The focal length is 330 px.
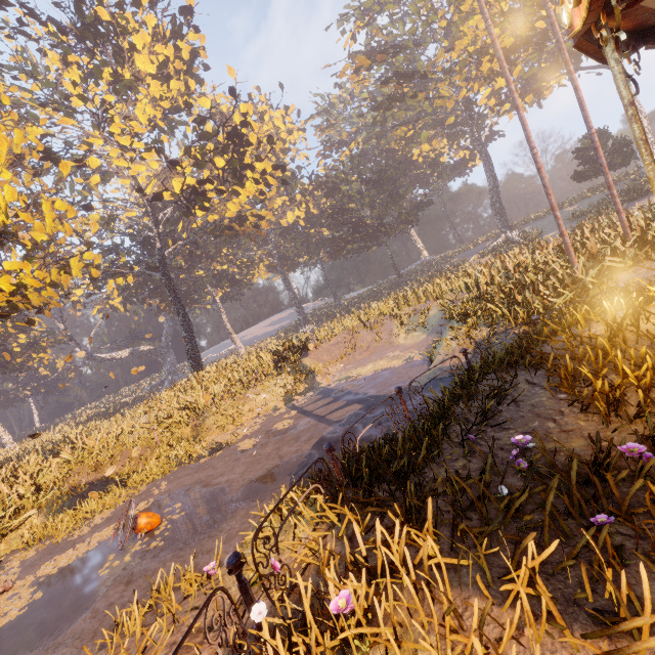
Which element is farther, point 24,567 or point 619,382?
point 24,567

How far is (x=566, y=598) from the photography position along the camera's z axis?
2062mm

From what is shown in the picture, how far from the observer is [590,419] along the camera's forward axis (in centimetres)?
407

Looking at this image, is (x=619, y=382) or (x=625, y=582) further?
(x=619, y=382)

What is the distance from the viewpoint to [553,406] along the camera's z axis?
458cm

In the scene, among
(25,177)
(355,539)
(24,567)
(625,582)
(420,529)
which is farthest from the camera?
(25,177)

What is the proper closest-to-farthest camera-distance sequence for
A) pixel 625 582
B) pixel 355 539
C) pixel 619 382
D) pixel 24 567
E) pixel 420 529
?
pixel 625 582
pixel 420 529
pixel 355 539
pixel 619 382
pixel 24 567

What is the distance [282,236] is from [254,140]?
31814mm

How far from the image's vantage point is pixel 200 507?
7.79m

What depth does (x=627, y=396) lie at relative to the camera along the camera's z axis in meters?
4.07

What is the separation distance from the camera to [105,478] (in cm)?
1191

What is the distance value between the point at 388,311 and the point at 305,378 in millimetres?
8259

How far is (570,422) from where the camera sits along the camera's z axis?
4.16m

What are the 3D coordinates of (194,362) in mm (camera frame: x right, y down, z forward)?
(-10901, 2904, 26938)

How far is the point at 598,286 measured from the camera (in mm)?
8836

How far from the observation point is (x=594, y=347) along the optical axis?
4668 mm

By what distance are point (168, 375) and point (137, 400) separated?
746 centimetres

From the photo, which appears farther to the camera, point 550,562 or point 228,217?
point 228,217

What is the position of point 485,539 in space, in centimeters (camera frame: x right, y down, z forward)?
(117, 157, 243)

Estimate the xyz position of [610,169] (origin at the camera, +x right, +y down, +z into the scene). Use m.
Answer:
(27.08, -15.13, 31.34)

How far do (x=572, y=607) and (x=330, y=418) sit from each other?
29.2 feet

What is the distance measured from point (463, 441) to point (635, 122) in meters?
4.36

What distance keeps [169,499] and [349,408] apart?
5780 millimetres
